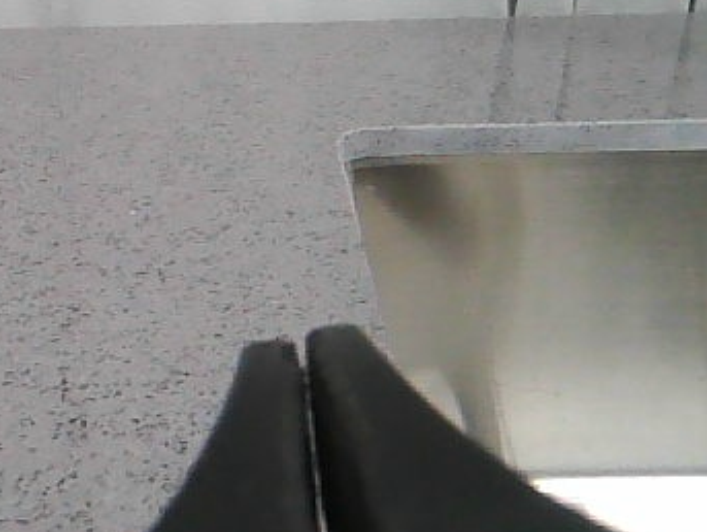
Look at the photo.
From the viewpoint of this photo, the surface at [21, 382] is 27.5 centimeters away.
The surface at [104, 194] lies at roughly 37.4 centimeters from the camera.
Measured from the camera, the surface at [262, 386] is 10.6 centimeters away.
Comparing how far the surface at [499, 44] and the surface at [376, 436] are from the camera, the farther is the surface at [499, 44].
